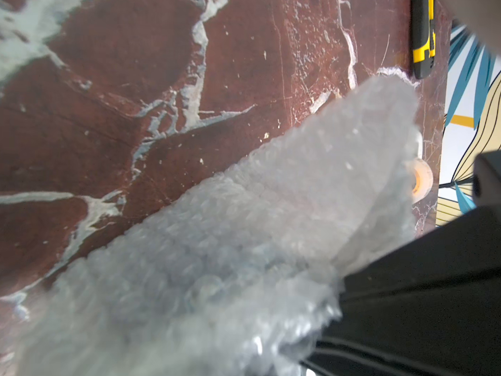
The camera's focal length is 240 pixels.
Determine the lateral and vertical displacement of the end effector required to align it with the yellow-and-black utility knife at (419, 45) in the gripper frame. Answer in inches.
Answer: Right by 8.7 inches; up by 4.6 inches
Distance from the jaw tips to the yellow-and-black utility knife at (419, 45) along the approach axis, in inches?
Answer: 11.0 inches
